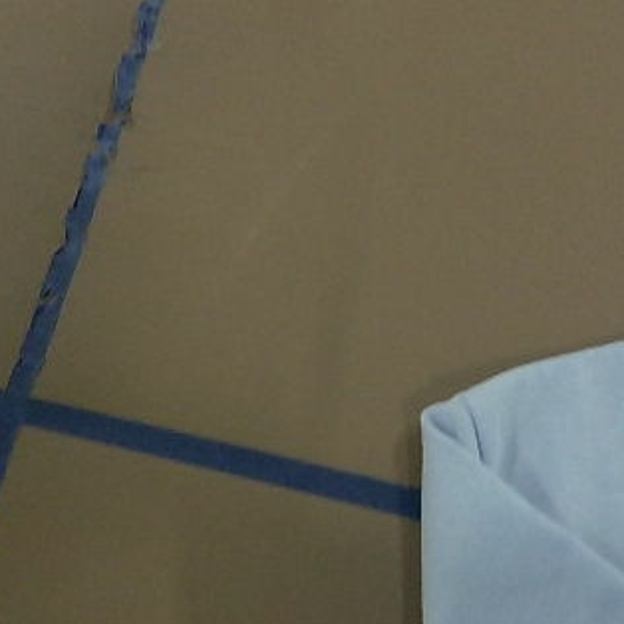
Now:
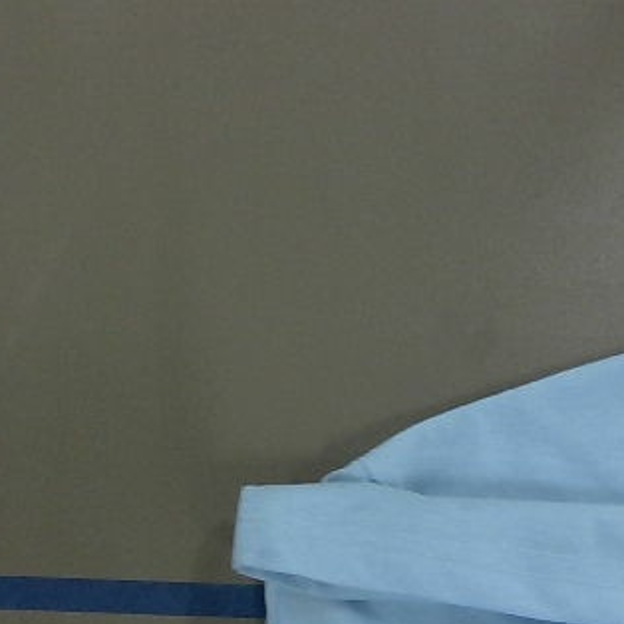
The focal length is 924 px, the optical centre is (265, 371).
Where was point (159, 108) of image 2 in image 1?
[426, 46]
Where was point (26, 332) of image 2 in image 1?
[270, 230]
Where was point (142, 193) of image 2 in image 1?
[396, 121]
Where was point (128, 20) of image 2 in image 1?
out of view
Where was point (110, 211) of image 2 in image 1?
[364, 133]
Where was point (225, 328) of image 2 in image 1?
[455, 255]
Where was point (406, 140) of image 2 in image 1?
out of view
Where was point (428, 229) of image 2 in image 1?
out of view
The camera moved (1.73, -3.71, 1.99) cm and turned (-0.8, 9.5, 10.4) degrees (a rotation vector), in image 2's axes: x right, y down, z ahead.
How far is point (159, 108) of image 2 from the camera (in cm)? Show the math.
Same point in image 1: (426, 46)
Lens distortion: small
Corrected for the turn = (426, 46) rotated by (0.8, -9.5, -10.4) degrees = (211, 25)
Parallax in y = 25 - 108 = -83 px
Pixels from centre = 25 - 371 = -346 px
Depth = (focal length * move down - pixels from centre * move ahead) / parallax = (924 * (-3.71) - (-346) * 1.99) / (-83) = (-3428.04 - (-688.54)) / (-83) = -2739.5 / (-83) = 33.0 cm
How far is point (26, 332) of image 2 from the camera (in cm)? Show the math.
Same point in image 1: (270, 230)
Lens distortion: small
Corrected for the turn = (270, 230) rotated by (0.8, -9.5, -10.4) degrees = (89, 230)
Parallax in y = 230 - 332 = -102 px
Pixels from centre = 230 - 371 = -141 px
Depth = (focal length * move down - pixels from centre * move ahead) / parallax = (924 * (-3.71) - (-141) * 1.99) / (-102) = (-3428.04 - (-280.59)) / (-102) = -3147.45 / (-102) = 30.9 cm
